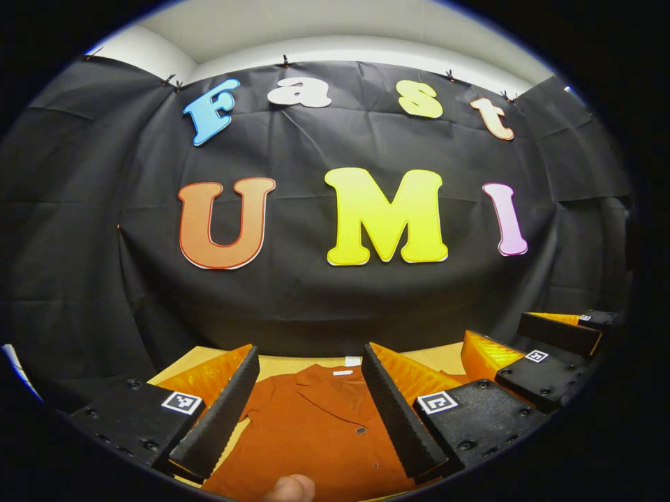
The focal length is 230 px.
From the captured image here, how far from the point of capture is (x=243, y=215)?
570mm

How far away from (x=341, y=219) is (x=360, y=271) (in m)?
0.163

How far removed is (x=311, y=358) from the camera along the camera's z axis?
614mm

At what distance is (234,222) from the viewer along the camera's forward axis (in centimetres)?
56.8

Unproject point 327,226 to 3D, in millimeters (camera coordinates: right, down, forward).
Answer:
(-19, -73, 588)

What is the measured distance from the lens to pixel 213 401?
0.203 feet

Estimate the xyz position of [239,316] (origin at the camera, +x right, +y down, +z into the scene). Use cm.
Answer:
(-26.9, 21.2, 57.0)

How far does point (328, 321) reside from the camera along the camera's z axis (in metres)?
0.580

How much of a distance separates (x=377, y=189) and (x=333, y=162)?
0.512ft

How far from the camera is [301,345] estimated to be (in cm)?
60.3

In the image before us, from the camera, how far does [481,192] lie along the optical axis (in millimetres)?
638

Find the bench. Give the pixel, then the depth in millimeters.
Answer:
(289, 364), 575 millimeters

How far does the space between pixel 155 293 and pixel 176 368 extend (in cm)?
29.3

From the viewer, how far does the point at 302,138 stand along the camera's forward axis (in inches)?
23.48

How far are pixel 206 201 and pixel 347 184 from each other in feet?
1.357
